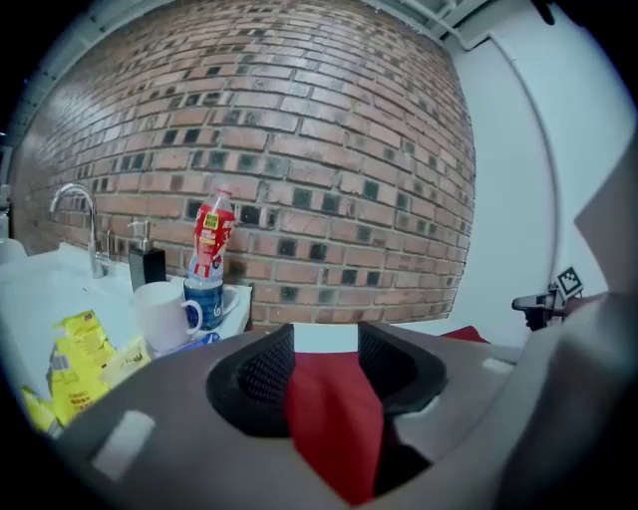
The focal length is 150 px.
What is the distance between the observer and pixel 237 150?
0.28 m

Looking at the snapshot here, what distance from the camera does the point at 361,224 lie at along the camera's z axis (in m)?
0.39

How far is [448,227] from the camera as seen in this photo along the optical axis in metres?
0.47

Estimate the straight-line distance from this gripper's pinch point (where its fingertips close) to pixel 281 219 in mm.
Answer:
284

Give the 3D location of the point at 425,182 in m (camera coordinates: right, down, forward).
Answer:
(0.338, -0.231, 0.414)

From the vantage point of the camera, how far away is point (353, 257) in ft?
1.31

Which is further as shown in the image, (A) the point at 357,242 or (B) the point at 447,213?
(B) the point at 447,213

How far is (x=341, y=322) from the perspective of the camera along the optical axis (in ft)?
1.41

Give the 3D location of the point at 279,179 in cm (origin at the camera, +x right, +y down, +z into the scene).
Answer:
(-9.9, -16.9, 32.2)

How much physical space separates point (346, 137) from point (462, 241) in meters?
0.62

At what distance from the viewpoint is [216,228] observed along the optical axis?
20.7 centimetres

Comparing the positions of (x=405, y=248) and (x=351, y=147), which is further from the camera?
(x=405, y=248)

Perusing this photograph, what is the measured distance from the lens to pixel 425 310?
518mm

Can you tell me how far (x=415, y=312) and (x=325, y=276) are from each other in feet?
1.32

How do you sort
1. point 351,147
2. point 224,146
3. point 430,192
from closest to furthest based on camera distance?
point 224,146 → point 351,147 → point 430,192

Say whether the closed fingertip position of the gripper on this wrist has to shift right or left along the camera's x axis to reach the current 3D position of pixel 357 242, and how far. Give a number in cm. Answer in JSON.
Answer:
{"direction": "right", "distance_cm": 8.5}

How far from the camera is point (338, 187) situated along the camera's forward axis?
1.170 feet

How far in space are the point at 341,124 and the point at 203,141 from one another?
35.0 cm

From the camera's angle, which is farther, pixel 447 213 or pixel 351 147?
pixel 447 213

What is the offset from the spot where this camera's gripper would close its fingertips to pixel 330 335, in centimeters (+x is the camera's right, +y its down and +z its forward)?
(1.4, 18.1, 28.4)

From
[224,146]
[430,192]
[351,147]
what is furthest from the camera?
[430,192]

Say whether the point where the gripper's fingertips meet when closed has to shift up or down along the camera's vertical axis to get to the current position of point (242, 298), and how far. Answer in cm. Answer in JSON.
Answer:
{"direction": "down", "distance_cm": 5.4}

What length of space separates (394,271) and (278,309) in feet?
1.18

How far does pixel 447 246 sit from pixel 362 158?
0.46m

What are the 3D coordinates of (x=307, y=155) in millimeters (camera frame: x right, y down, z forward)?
(-36, -233, 324)

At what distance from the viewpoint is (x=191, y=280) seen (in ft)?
0.67

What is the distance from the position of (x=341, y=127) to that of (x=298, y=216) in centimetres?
26.5
